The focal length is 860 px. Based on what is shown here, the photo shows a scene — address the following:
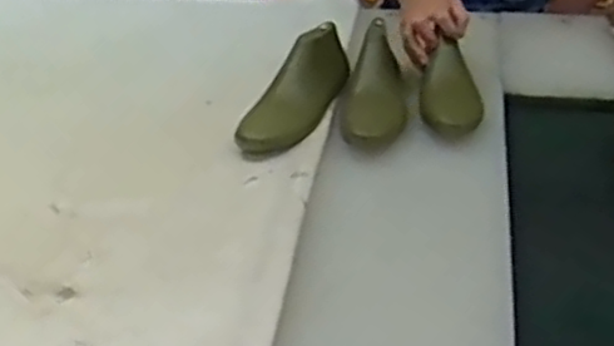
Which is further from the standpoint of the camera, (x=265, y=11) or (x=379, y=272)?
(x=265, y=11)

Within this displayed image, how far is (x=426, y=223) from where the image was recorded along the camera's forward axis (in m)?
0.99

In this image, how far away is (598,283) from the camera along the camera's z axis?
96.4 cm

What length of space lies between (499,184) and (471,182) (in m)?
0.03

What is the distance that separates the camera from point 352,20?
1.47 m

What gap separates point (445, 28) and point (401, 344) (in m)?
0.54

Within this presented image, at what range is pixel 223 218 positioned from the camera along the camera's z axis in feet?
3.44

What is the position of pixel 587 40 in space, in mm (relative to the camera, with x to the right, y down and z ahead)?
(452, -214, 1390)

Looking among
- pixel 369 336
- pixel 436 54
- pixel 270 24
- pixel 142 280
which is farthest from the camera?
pixel 270 24

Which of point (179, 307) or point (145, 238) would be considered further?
point (145, 238)

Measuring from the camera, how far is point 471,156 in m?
1.11

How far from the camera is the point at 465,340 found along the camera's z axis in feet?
2.84

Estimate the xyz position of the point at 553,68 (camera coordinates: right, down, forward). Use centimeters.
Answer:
(37.9, -16.1, 132.7)

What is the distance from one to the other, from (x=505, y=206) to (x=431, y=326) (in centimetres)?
22.1

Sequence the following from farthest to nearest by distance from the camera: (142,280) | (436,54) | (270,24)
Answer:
(270,24) → (436,54) → (142,280)

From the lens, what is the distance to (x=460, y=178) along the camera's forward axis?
3.488 ft

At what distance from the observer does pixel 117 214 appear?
1.08 meters

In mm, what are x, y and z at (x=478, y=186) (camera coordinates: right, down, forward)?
(208, 16, 1049)

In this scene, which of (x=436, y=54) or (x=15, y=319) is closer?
(x=15, y=319)

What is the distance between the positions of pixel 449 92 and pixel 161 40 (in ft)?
1.72

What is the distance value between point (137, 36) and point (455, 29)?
0.55 meters

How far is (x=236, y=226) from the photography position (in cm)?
102.8

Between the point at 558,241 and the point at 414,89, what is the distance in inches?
12.82
